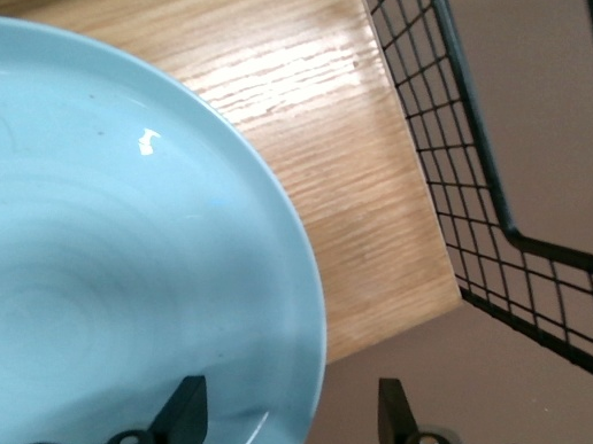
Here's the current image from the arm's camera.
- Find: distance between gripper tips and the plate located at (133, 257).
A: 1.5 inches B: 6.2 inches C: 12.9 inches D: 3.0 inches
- D
